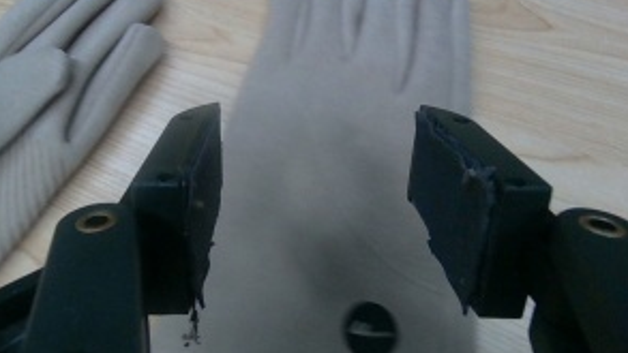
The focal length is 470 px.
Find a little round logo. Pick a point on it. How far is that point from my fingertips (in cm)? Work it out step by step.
Where the fingertips would meet: pixel (308, 148), depth: about 11.2 cm
Little round logo: pixel (371, 330), depth: about 12.5 cm
Forward = object depth - fingertip depth = 12.5 - 11.2 = 1.3 cm
Right of the fingertips: about 1.8 cm
Down from the fingertips: about 5.0 cm
Total distance = sqrt(forward^2 + right^2 + down^2) = sqrt(1.3^2 + 1.8^2 + 5.0^2) = 5.5 cm
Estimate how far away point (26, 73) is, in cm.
16.1
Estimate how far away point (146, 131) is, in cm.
17.6
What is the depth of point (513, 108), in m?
0.179
